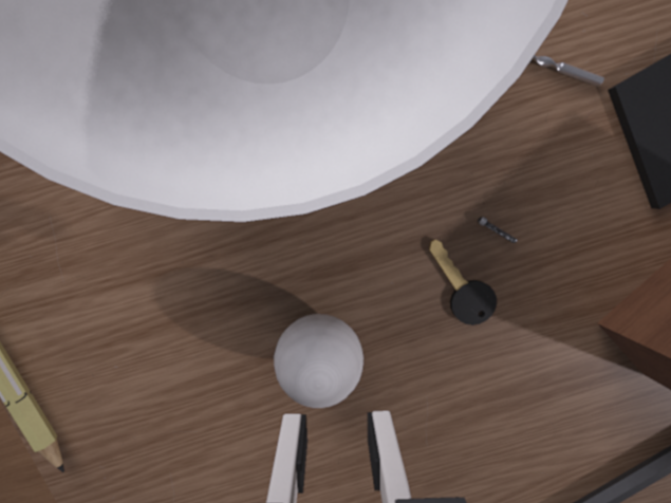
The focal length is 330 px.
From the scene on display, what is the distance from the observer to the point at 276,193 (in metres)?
0.110

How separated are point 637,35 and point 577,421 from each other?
21.9 centimetres

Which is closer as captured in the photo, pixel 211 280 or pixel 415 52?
pixel 415 52

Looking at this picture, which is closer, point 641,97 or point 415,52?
point 415,52

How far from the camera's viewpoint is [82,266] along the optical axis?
6.77 inches

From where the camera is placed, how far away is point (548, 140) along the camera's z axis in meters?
0.172

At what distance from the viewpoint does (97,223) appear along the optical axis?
0.168 meters

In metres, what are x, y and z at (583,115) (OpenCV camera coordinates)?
(0.130, -0.071, 0.171)

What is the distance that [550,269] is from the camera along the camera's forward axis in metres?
0.186

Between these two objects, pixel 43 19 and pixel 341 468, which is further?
pixel 341 468

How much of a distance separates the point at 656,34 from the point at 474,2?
0.123m

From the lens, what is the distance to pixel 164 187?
0.106m

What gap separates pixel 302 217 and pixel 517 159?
0.118 m

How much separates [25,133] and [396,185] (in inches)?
5.69

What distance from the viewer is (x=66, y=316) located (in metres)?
0.176

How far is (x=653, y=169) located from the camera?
0.173 meters

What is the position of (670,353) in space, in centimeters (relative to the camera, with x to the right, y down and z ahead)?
(15.8, 4.8, 15.4)
